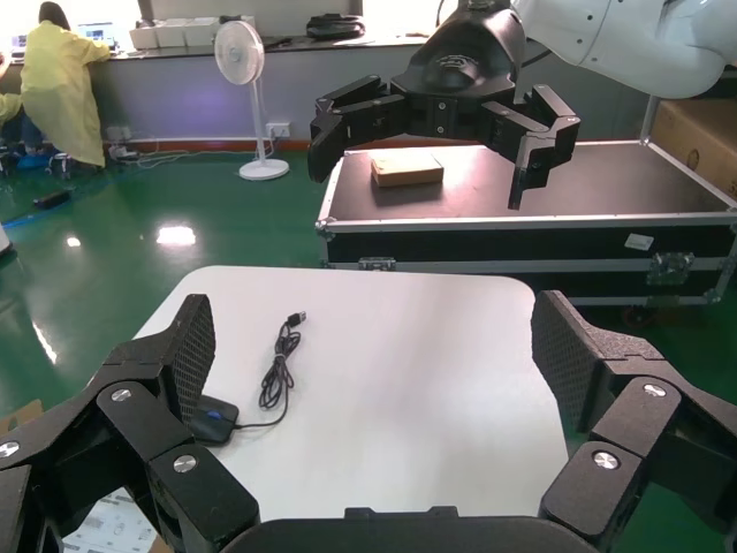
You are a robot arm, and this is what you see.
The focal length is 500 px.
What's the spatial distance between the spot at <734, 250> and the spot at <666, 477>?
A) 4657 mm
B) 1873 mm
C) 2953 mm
B
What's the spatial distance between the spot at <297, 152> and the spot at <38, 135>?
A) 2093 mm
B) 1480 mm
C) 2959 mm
A
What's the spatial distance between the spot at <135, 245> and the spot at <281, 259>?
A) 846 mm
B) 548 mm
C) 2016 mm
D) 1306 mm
A
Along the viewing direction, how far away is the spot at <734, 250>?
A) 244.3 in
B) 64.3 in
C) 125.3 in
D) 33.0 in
B
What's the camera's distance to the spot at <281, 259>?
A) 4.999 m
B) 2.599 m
B
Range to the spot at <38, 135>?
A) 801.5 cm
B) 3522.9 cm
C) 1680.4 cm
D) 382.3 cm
D
